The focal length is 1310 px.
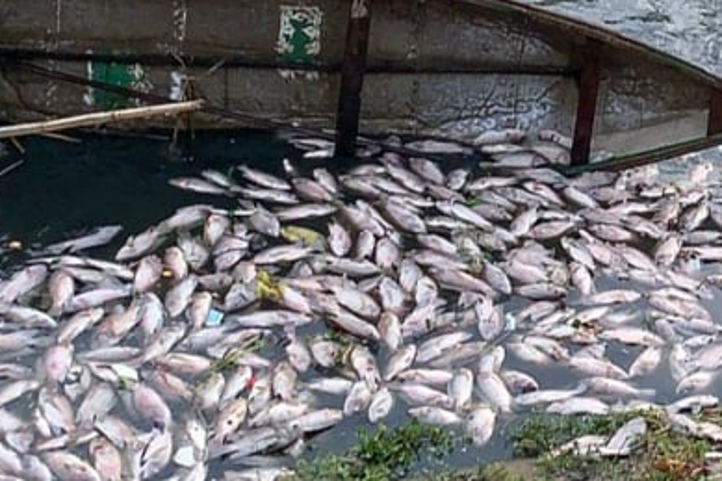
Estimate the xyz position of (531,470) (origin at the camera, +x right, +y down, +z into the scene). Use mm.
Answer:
(711, 957, 5471)

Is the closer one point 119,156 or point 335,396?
point 335,396

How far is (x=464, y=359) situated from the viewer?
6.24 m

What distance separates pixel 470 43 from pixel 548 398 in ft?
8.72

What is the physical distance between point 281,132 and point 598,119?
1.94 metres

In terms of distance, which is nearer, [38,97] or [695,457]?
[695,457]

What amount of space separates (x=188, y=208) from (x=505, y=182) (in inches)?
73.6

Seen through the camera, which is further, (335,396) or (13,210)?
(13,210)

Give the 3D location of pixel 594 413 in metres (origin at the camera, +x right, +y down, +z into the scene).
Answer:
(1.05, 0.77, 5.88)

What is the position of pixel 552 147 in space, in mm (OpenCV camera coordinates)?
(1177, -571, 8015)

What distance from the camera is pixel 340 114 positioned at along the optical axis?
781 centimetres

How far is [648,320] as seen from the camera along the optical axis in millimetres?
6627

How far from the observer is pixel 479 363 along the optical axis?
6.19 metres

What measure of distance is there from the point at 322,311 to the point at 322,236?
0.77 meters

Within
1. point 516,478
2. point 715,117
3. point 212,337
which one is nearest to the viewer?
point 516,478

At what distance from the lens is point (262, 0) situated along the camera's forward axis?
25.3ft

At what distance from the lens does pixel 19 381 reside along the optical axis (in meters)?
5.87

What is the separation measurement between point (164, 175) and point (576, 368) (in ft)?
9.19

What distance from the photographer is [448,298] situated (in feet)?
22.0

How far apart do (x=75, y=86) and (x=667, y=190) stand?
11.8ft

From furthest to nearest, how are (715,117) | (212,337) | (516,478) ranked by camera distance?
(715,117) → (212,337) → (516,478)

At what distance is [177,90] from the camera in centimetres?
790

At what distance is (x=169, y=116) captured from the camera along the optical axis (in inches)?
306
